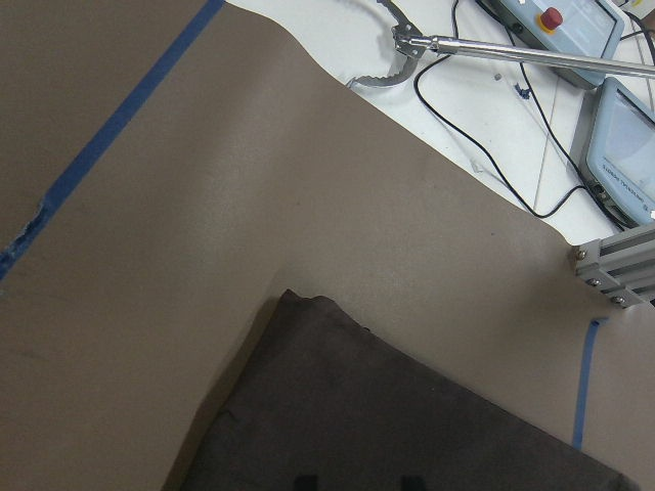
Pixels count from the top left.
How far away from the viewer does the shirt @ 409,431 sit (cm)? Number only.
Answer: 30.8
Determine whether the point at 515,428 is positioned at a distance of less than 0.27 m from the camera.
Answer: no
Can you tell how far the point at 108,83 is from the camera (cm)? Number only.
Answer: 29.2
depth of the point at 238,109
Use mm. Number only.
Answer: 327
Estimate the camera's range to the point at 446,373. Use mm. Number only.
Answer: 335
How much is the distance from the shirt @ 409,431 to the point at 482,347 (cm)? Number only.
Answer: 9.0
